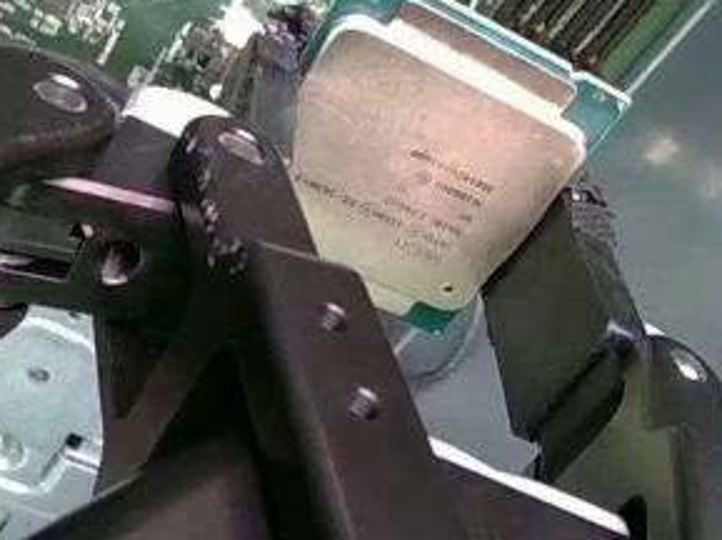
How far does the camera sit from the point at (695, 143)?
~26.6 cm
Which is more close to camera, the point at (500, 526) or the point at (453, 341)?
The point at (500, 526)
Find the depth of the point at (493, 186).
~14.8 cm
Is it the case that the point at (348, 226) lies farther from the camera than the point at (405, 511)? Answer yes or no.
Yes
Camera-to-point at (313, 326) range?
~8.6 cm
How far apart are the point at (453, 341) and the point at (493, 186) in real space, point to point?
~19.5 cm
Compute the norm of the vector from the point at (500, 526) to the point at (695, 143).
~20.4 cm
Report the point-to-point distance between the point at (348, 226) and the point at (313, 326).
~6.6 cm
